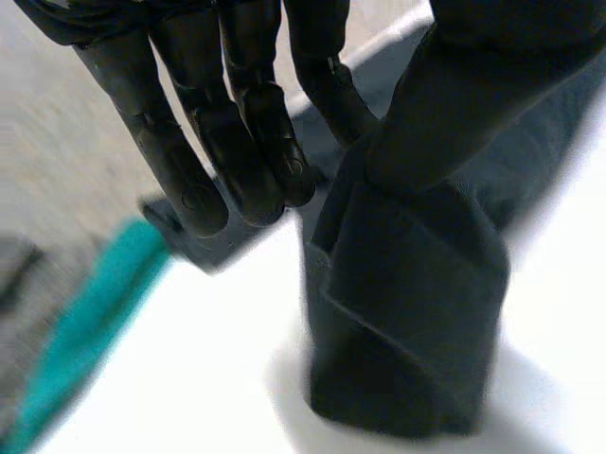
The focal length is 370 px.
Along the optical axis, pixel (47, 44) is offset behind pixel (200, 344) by 31 cm.
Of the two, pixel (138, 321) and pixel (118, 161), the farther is pixel (118, 161).
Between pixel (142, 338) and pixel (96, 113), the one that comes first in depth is pixel (142, 338).
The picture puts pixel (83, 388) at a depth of 28 cm.
